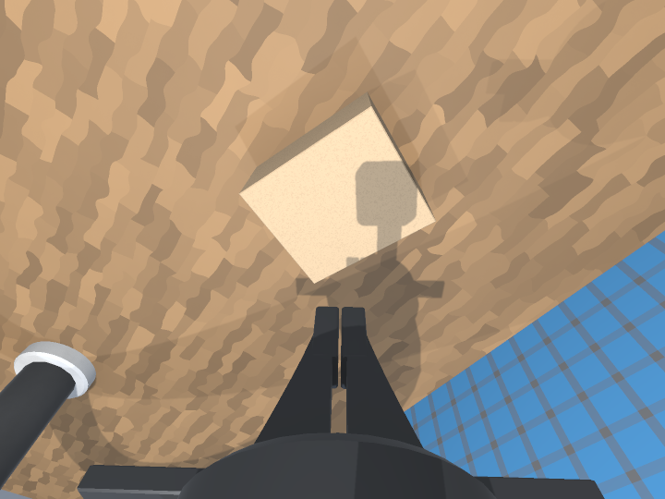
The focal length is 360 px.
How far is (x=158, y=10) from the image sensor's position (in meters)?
0.257

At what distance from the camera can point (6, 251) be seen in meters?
0.376

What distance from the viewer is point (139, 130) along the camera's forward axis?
0.303m

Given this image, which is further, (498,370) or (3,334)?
(498,370)

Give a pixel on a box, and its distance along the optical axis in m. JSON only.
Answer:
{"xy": [338, 192], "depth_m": 0.260}

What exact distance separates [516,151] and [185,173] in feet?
0.953

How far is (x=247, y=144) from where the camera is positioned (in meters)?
0.306

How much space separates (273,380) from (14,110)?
0.386 metres

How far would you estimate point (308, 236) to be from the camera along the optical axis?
0.280 metres

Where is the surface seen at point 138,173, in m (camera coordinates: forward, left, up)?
(0.324, 0.177, 0.069)

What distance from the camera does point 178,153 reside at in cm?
31.3

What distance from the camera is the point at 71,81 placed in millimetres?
285

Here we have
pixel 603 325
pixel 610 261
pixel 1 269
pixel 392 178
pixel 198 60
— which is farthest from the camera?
pixel 603 325

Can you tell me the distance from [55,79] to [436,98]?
30.4 centimetres

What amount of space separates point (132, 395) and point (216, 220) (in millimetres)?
326

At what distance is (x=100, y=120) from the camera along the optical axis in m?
0.300

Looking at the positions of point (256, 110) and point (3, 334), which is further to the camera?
point (3, 334)

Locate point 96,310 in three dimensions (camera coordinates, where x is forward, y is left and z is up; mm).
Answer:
(416, 276, -72)
